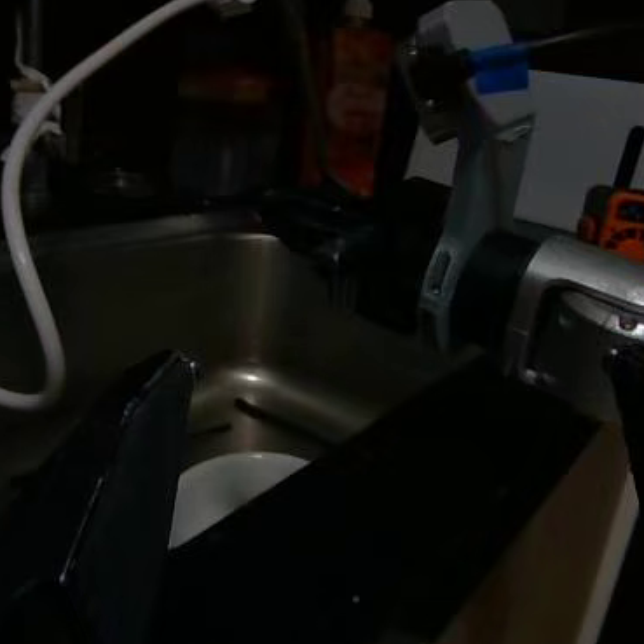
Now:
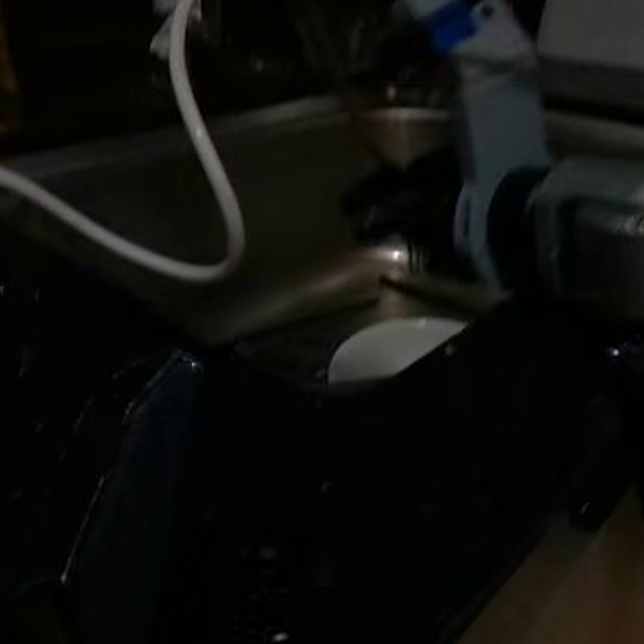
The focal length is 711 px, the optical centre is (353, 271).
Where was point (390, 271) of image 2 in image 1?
[247, 395]
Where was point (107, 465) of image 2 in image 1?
on the gripper
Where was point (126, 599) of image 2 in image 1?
on the gripper
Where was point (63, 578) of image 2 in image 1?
on the gripper
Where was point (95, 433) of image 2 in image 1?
on the gripper
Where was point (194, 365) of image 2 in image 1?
on the gripper
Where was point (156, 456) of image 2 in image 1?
on the gripper
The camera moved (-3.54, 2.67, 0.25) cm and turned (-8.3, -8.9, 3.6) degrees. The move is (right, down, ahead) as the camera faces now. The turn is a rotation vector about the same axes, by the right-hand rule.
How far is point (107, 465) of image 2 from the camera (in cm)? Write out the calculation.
In image 1: it moves with the camera, so can't triangulate
Estimated depth ≈ 7.5 cm
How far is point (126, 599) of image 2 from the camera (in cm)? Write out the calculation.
In image 1: it moves with the camera, so can't triangulate
Estimated depth ≈ 7.7 cm
